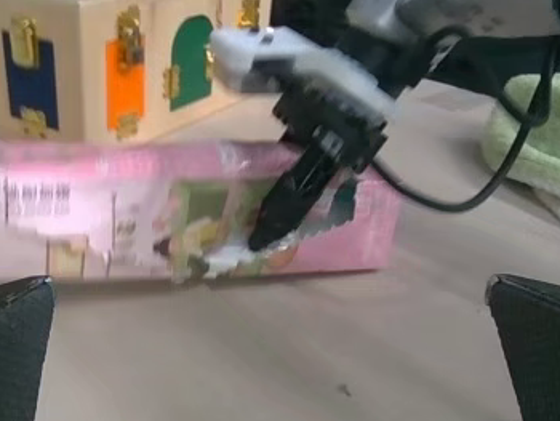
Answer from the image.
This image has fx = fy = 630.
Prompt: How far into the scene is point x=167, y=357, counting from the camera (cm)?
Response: 29.5cm.

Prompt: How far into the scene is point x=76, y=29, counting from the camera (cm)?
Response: 43.9cm.

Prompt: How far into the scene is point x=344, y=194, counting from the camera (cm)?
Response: 35.6cm.

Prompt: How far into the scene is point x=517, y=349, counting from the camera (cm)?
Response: 9.6cm.

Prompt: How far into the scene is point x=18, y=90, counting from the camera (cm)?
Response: 49.2cm.

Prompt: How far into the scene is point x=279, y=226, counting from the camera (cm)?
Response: 32.7cm.

